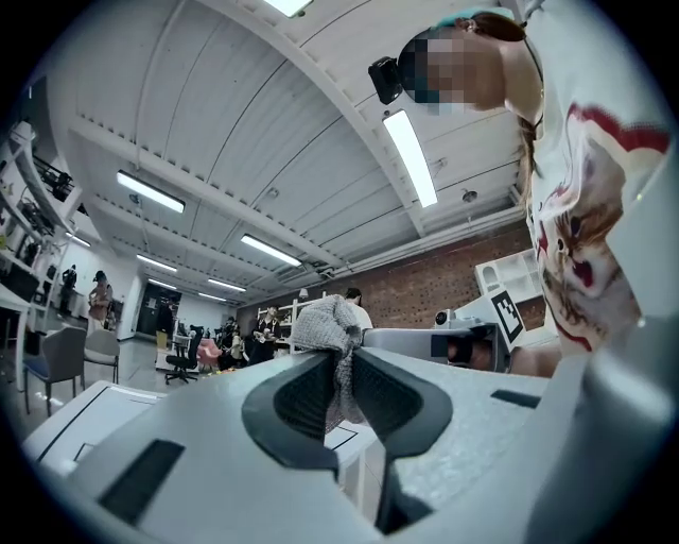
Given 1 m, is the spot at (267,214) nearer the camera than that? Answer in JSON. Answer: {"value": false}
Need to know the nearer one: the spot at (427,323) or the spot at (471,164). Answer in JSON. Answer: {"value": "spot at (471,164)"}
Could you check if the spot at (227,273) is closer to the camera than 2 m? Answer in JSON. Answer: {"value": false}
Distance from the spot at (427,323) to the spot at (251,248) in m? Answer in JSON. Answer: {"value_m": 3.89}
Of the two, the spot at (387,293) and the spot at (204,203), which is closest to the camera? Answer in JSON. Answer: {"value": "spot at (204,203)"}
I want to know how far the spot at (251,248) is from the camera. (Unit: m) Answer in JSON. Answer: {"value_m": 3.37}
